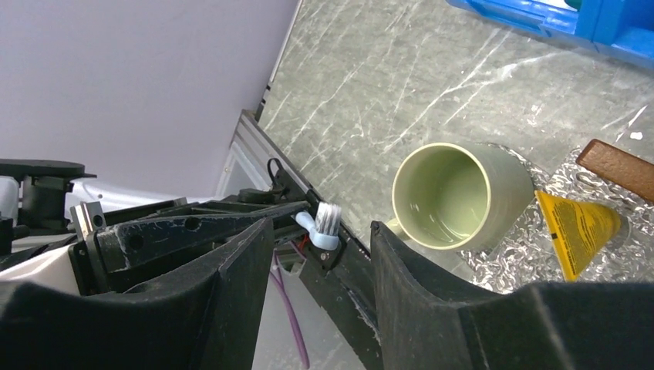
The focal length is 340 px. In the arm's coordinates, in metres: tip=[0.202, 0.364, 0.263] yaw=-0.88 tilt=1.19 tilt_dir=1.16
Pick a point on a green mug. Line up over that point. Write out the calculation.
Green mug: pixel (462, 193)
Spot straight below the gripper: (480, 222)
Offset right in the picture ≈ -0.055 m
Offset up in the picture ≈ 0.029 m
Picture right, in the arm's axes = (cos(yaw), sin(yaw)) = (cos(-0.88), sin(-0.88)) = (0.637, -0.771)
Picture up, in the arm's axes = (-sin(yaw), cos(yaw)) = (0.771, 0.637)
Move = offset right × picture right + offset up × picture up = -0.055 × (0.637, -0.771) + 0.029 × (0.771, 0.637) = (-0.013, 0.061) m
Goal = tip + move = (0.202, 0.364) + (-0.013, 0.061) = (0.189, 0.425) m
Length of the move = √((-0.013)² + 0.061²) = 0.062 m
Lined up before moving (within 0.02 m)? 0.062 ≥ 0.02, so no
